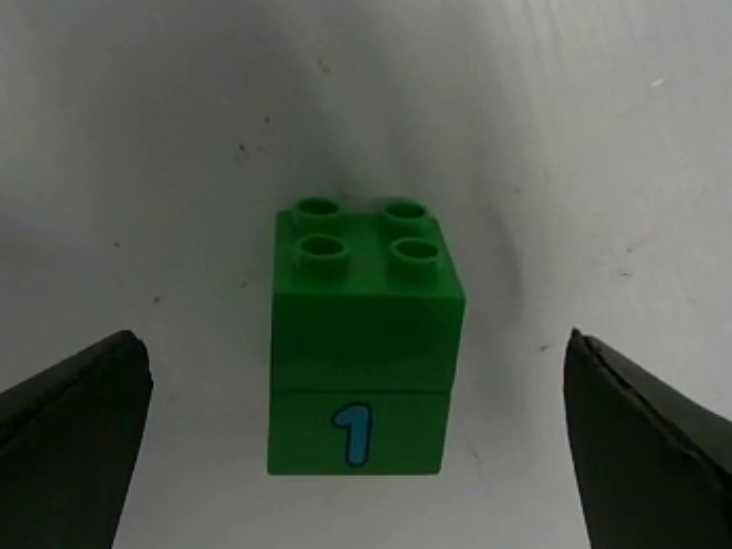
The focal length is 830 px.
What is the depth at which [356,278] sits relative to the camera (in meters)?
0.135

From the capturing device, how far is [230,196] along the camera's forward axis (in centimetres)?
15.7

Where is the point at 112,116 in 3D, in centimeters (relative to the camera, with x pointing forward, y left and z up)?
(14.8, 4.5, 2.8)

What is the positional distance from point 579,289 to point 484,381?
0.097ft

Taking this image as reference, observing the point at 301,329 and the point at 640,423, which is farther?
the point at 301,329

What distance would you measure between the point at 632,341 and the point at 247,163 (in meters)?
0.093

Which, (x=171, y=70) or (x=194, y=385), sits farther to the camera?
(x=194, y=385)

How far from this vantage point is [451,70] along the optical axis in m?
0.148

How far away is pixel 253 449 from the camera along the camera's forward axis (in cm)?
18.7

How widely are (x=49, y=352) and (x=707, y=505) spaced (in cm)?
13.3

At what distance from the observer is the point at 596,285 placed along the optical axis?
6.82 inches

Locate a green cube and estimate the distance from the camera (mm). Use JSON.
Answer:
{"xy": [358, 339], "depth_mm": 136}

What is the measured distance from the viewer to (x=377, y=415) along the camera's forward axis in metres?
0.144

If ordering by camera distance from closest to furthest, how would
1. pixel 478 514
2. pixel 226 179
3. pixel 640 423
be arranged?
1. pixel 640 423
2. pixel 226 179
3. pixel 478 514

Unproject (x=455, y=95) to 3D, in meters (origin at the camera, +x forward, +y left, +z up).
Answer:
(0.151, -0.017, 0.033)

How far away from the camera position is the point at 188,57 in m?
0.144

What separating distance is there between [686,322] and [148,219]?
11.6cm

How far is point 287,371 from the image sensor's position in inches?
5.41
